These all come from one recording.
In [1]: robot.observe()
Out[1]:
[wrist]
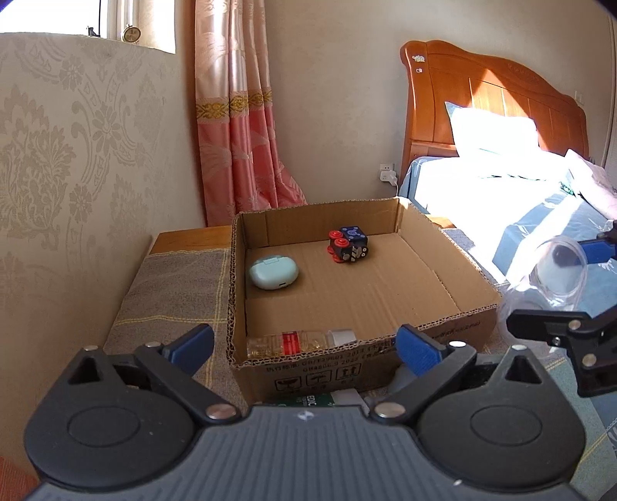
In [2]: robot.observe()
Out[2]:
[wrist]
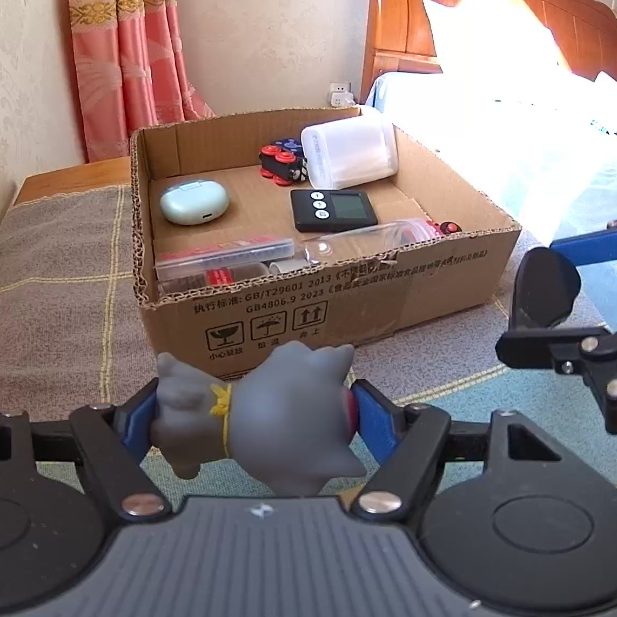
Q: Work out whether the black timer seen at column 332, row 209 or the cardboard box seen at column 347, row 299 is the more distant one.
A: the black timer
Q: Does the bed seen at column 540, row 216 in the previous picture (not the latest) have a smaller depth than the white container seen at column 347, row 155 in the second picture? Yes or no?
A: no
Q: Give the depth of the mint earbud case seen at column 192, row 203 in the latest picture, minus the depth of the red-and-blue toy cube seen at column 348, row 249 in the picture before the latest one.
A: -5.0 centimeters
